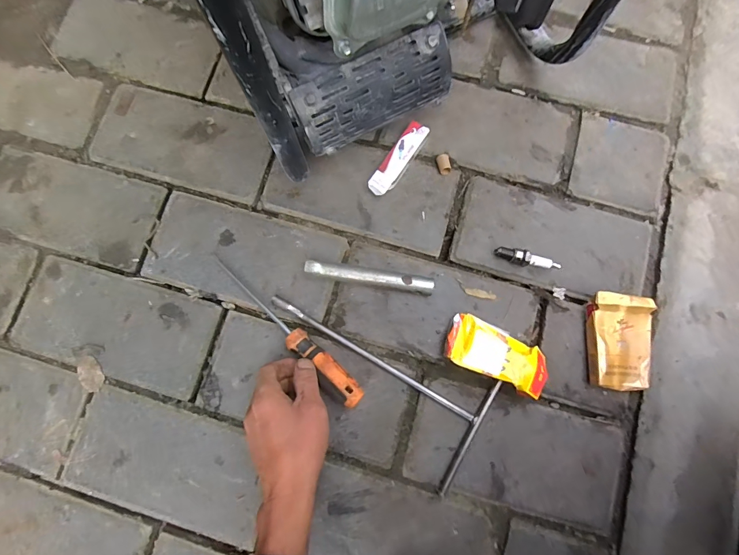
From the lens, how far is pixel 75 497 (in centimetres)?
45.1

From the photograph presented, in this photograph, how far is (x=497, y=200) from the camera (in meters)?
0.497

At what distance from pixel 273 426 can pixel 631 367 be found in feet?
1.324

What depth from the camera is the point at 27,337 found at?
478mm

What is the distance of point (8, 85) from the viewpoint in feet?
1.786

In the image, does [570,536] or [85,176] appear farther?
[85,176]

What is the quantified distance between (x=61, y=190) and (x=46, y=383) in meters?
0.247

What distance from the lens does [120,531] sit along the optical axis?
440 millimetres

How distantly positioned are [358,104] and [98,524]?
1.776 ft

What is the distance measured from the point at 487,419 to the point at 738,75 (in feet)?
1.916

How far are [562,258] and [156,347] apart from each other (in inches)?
19.94

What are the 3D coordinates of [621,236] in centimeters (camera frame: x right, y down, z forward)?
(31.7, -5.1, 49.4)

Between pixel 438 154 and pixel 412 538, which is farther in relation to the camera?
pixel 438 154

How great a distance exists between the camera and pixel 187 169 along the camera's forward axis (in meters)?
0.515

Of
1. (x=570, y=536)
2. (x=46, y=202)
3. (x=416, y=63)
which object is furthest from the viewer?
(x=46, y=202)

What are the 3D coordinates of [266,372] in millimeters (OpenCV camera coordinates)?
(-108, 100, 409)

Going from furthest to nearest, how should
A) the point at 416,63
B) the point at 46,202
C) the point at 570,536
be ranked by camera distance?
the point at 46,202
the point at 570,536
the point at 416,63

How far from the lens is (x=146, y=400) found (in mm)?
465

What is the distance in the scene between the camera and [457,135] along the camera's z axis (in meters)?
0.516

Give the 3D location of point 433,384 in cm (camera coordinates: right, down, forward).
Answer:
(7.5, 12.6, 46.1)

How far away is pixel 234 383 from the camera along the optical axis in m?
0.467

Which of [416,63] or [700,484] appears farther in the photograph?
[700,484]

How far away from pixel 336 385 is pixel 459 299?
0.177 m
